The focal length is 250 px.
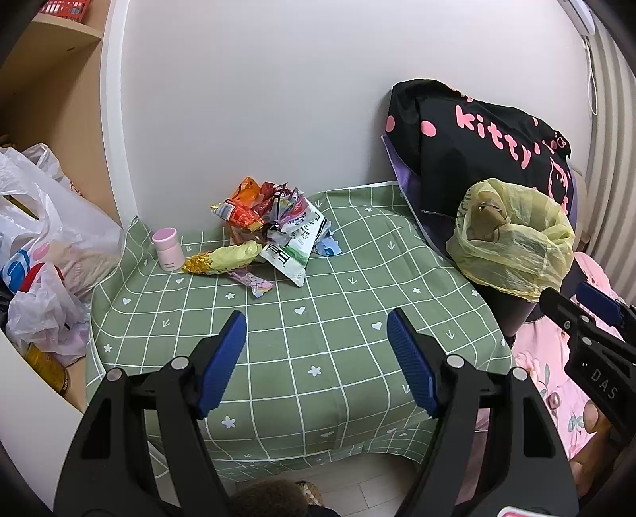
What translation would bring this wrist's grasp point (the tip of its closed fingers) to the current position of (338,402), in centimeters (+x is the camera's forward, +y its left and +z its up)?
(9.1, -2.5, -12.0)

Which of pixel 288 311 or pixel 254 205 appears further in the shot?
pixel 254 205

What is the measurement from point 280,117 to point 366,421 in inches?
20.14

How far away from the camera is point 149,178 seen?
402mm

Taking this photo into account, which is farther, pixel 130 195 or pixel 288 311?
pixel 130 195

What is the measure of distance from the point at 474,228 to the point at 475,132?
24.4cm

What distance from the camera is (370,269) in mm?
418

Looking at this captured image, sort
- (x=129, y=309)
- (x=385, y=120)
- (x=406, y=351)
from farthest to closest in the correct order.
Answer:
(x=385, y=120) > (x=129, y=309) > (x=406, y=351)

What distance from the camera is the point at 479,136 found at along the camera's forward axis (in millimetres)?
409

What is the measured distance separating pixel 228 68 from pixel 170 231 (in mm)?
327

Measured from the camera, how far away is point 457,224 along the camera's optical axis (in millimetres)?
393

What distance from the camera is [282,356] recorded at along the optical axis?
269 mm

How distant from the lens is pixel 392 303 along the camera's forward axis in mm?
347

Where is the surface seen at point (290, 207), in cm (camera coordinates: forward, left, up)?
(39.1, 4.0, 7.8)

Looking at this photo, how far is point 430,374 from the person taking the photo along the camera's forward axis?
67 mm

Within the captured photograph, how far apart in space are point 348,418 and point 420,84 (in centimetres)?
58.7

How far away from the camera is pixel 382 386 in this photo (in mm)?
233

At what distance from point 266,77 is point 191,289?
1.338ft

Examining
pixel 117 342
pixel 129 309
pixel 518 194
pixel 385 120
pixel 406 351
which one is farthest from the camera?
pixel 385 120

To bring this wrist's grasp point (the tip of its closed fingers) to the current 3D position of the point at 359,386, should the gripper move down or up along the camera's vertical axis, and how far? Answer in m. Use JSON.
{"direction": "down", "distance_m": 0.108}

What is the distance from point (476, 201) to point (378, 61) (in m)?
0.353

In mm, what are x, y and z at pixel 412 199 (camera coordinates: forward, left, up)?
(459, -198, 114)

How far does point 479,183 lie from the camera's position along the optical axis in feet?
1.222

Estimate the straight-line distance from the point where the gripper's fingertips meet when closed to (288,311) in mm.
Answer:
211

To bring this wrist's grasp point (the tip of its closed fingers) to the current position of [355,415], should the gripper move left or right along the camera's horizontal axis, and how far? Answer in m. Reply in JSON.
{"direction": "right", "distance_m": 0.044}

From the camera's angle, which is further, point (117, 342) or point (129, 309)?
point (129, 309)

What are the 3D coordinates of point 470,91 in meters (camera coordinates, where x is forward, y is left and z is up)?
(0.451, -0.421, 0.446)
